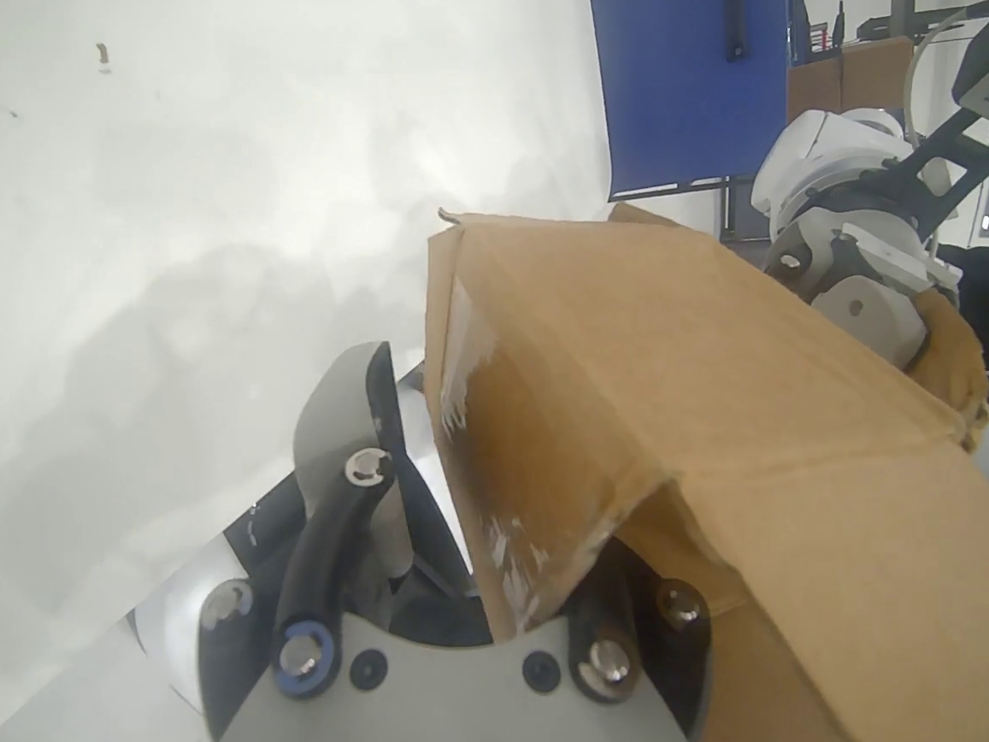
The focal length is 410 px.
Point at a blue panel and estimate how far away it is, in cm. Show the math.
Pixel: (679, 65)
Endpoints: (600, 67), (788, 46)
Apparent span = sqrt((788 - 600)^2 + (67 - 46)^2) = 189 px
Physical span ≈ 21.1 cm
Distance from the camera = focal length * physical span / apparent span = 410 * 21.1 / 189 = 45.8 cm
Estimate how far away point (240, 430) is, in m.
0.217
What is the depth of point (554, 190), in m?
0.436
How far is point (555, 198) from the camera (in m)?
0.438
